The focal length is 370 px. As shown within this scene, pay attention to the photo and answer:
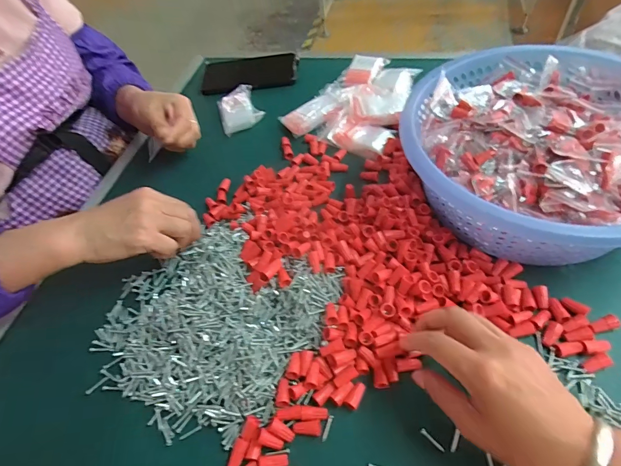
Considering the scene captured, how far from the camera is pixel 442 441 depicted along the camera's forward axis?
29.3 cm

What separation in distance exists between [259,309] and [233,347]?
4.6 centimetres

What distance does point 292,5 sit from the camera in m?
2.429

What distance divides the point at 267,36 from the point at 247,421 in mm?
2361

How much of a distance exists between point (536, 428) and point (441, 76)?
0.349 metres

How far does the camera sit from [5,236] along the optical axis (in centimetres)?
33.3

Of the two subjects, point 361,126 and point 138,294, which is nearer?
point 138,294

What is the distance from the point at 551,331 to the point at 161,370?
1.189ft

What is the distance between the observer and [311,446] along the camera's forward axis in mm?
303

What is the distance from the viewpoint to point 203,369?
1.098 feet

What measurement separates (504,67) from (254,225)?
0.349m

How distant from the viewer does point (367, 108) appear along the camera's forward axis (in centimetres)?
50.8

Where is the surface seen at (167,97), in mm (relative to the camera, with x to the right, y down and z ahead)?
(-195, -185, 499)

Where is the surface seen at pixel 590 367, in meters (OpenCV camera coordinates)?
(0.236, 0.113, 0.308)

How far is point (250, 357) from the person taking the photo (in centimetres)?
33.3

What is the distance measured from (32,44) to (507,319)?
639mm

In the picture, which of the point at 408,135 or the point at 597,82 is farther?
the point at 597,82

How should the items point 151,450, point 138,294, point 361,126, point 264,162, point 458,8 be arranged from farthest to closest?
1. point 458,8
2. point 264,162
3. point 361,126
4. point 138,294
5. point 151,450

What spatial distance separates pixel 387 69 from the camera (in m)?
0.599

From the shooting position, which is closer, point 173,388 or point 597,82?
point 173,388

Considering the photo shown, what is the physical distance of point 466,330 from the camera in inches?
10.55

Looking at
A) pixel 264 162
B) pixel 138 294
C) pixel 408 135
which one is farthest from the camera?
pixel 264 162

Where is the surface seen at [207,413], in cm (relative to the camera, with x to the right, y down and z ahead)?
(-9.1, 15.9, 32.3)
